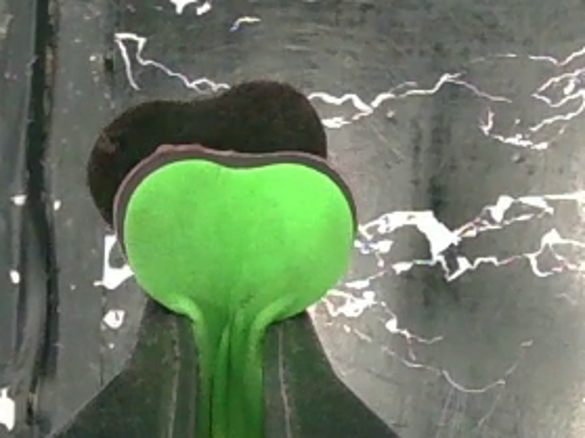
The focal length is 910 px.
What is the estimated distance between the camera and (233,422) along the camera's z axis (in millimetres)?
124

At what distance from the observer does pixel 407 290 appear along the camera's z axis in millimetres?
282

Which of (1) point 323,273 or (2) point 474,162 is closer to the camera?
(1) point 323,273

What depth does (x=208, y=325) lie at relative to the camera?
0.412ft

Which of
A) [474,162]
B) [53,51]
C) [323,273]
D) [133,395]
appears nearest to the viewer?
[133,395]

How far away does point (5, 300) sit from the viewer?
31.5 cm

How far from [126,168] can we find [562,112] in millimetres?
174

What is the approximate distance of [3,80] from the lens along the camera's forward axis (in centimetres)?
31.2

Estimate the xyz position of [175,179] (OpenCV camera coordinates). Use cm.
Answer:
(-1.6, -0.5, 12.1)

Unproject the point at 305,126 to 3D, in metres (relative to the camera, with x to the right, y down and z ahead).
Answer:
(0.002, -0.014, 0.137)

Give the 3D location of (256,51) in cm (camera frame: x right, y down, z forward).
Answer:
(-1.2, -5.4, 28.9)

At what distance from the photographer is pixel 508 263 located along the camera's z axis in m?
0.275

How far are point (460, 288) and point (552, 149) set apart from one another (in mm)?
49

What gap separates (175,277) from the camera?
0.124 metres

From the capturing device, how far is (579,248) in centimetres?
27.1

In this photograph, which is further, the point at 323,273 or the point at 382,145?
the point at 382,145

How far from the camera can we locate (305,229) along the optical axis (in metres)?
0.126

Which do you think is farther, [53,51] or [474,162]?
[53,51]

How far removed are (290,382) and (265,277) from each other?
24mm

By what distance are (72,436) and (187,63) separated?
0.718ft

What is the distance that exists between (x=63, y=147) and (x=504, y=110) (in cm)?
14.6

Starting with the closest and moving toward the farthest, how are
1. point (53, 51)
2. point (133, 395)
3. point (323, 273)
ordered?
point (133, 395), point (323, 273), point (53, 51)

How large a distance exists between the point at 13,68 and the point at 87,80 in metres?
0.029
